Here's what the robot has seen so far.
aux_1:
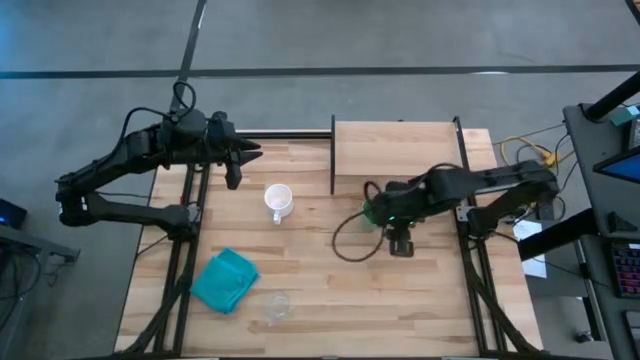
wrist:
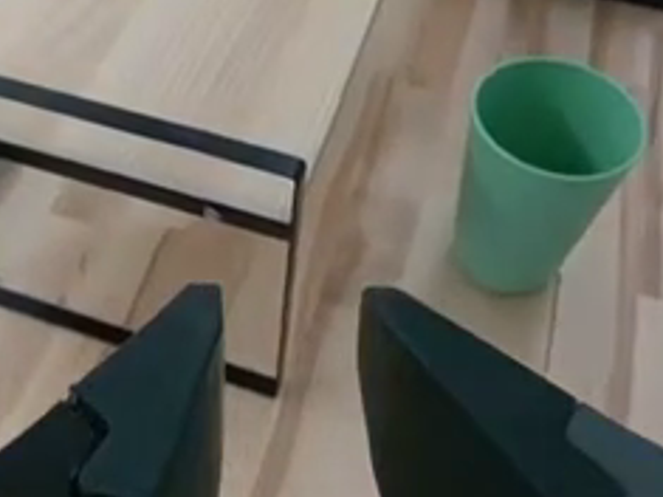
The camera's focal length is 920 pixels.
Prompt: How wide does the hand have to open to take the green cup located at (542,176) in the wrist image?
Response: Approximately 7.3 cm.

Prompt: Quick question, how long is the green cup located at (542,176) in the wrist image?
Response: Approximately 13.1 cm.

